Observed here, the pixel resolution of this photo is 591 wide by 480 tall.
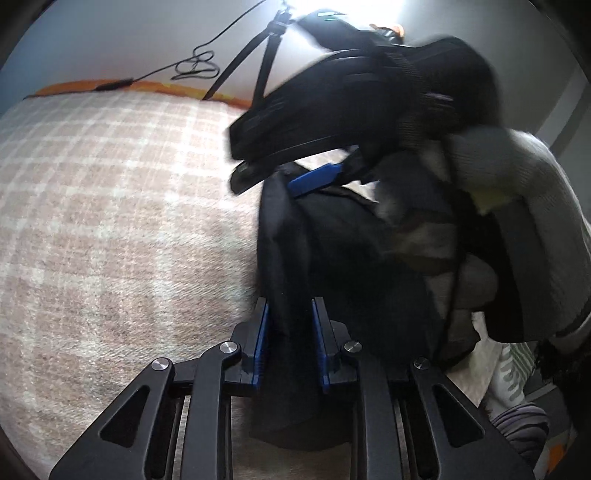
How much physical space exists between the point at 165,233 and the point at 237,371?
0.465 ft

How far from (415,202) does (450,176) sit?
0.017 m

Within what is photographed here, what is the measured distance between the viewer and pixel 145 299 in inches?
5.21

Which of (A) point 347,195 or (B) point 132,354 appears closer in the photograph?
(B) point 132,354

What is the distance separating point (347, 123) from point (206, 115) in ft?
1.022

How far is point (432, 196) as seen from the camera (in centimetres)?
6.9

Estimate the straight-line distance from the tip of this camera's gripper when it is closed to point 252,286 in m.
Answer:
0.064

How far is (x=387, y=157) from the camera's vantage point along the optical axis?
8.1 cm

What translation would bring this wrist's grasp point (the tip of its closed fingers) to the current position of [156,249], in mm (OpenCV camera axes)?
(-107, -31, 27)

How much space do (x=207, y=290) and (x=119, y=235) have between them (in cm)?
8.7

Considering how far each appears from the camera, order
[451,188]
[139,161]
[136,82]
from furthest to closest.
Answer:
1. [136,82]
2. [139,161]
3. [451,188]

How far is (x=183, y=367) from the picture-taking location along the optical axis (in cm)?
6.8

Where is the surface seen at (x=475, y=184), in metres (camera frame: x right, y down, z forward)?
(0.061, -0.020, 0.056)

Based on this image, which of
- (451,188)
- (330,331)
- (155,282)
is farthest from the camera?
(155,282)

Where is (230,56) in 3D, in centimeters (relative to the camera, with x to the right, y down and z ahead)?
(-11.6, -35.5, 30.7)

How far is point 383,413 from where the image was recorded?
0.047m

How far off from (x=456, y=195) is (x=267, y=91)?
48.4 centimetres

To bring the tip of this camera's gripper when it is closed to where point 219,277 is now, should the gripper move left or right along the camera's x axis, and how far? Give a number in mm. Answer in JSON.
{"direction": "left", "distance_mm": 58}

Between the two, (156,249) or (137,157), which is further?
(137,157)

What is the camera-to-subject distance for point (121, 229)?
0.147 m

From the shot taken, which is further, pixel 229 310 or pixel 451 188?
pixel 229 310

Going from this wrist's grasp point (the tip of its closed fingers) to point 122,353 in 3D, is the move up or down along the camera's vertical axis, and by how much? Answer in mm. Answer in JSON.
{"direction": "down", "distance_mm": 34}

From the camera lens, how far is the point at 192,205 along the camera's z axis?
0.660 ft

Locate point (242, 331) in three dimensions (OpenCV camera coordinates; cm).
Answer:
(-2.2, 3.7, 9.2)

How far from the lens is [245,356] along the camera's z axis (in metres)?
0.076

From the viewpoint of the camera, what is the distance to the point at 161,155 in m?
0.216

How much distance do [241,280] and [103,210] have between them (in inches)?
5.54
